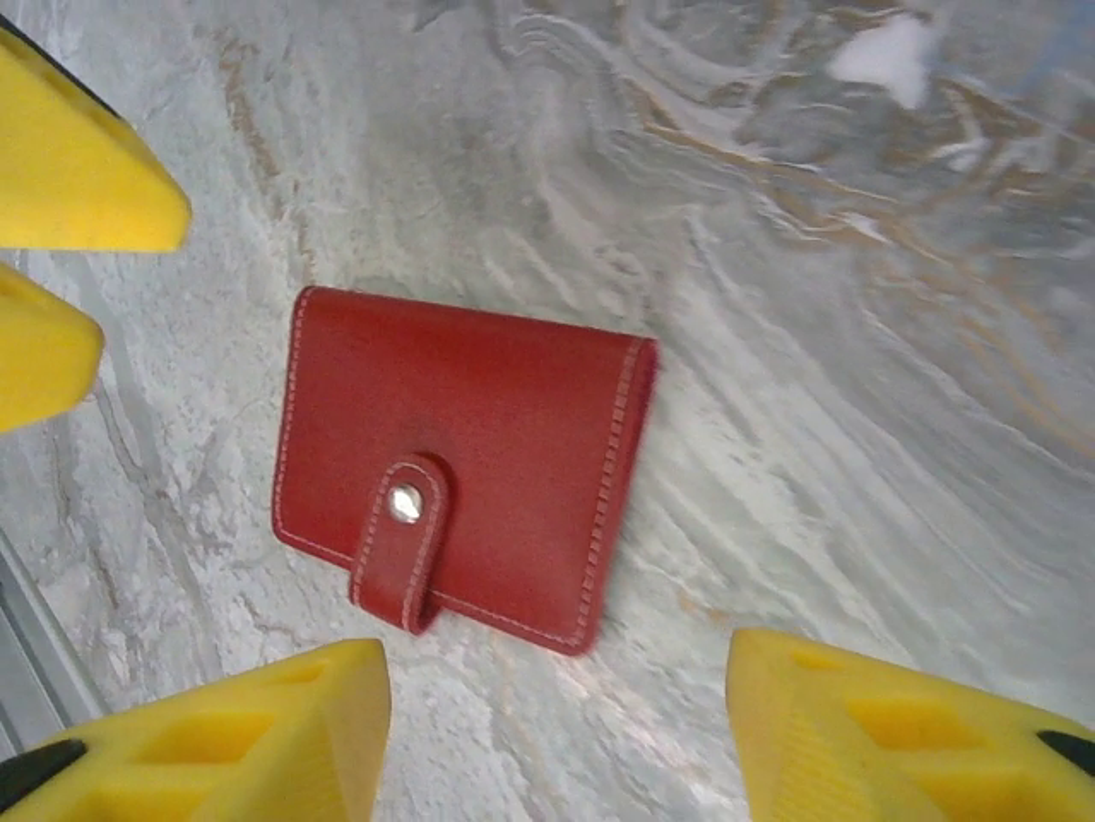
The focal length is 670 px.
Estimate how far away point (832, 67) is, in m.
0.149
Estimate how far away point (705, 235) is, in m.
0.159
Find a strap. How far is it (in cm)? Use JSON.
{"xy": [408, 509], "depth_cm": 16.6}
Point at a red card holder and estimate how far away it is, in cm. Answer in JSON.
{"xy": [457, 446], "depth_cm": 16.5}
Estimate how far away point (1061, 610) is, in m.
0.122
